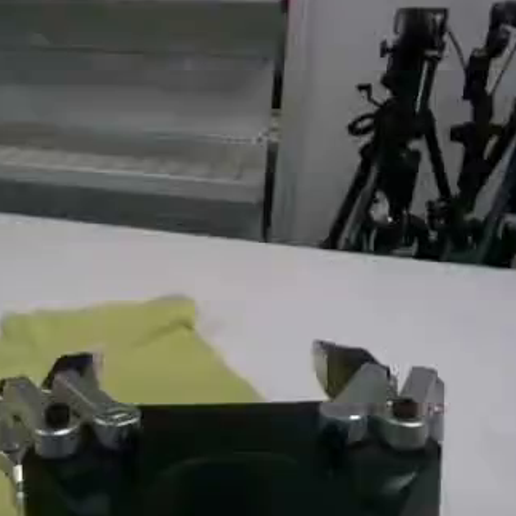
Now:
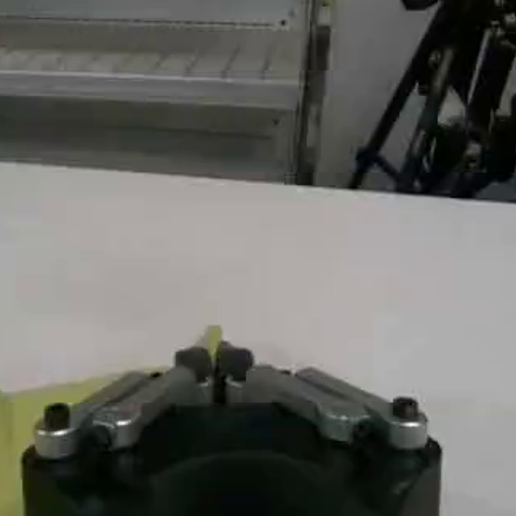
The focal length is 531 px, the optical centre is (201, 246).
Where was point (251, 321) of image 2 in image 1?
[186, 295]
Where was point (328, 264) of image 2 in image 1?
[234, 275]
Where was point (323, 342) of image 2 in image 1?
[221, 305]
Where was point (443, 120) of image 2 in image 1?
[375, 216]
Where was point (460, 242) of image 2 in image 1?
[313, 269]
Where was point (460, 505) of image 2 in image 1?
[264, 358]
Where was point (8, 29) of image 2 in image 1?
[43, 134]
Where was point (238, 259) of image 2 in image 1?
[185, 271]
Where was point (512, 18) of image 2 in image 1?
[413, 146]
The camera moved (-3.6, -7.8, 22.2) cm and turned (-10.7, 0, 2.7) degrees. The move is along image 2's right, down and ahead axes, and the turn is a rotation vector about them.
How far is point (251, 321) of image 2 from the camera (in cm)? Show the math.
Same point in image 1: (186, 295)
Lens distortion: small
Without the rotation = (186, 295) rotated by (10.7, 0, -2.7) degrees = (186, 196)
Disparity in y = 196 - 321 = -125 px
Pixels from centre = 196 - 246 = -50 px
Depth = (focal length × move down - pixels from centre × move ahead) / disparity = (531 × (-7.8) - (-50) × 22.2) / (-125) = (-4141.8 - (-1110)) / (-125) = -3031.8 / (-125) = 24.3 cm
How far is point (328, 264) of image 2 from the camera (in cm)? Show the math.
Same point in image 1: (234, 275)
Lens distortion: small
Without the rotation = (234, 275) rotated by (10.7, 0, -2.7) degrees = (233, 174)
Disparity in x = 233 - 328 = -95 px
Pixels from centre = 233 - 201 = 32 px
Depth = (focal length × move right - pixels from centre × move ahead) / disparity = (531 × (-3.6) - 32 × 22.2) / (-95) = (-1911.6 - 710.4) / (-95) = -2622 / (-95) = 27.6 cm
